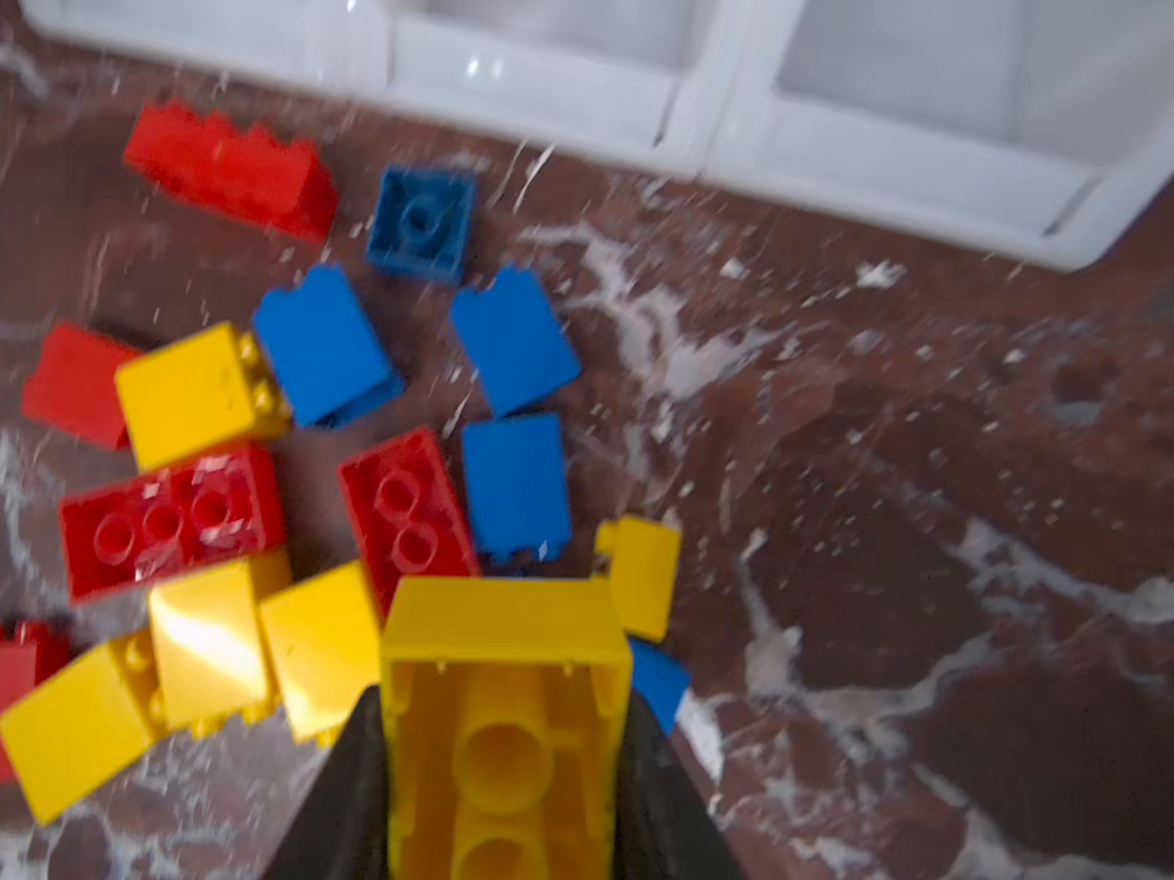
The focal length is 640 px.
### Scanning the photo from the right edge inward, does the blue brick at pixel (512, 448) show up later than the yellow brick at pixel (200, 397)?
No.

### Does the blue lego at pixel (337, 378) come after or before the image centre in a left-to-right scan?
Before.

### To lose sight of the yellow brick at pixel (200, 397) as quickly as possible by panning, which way should the camera go, right or left?
Right.

### Imagine arms parked at each side of the frame. Which arm, right or left, would need to stretch more to reach the blue lego at pixel (337, 378)?
Right.

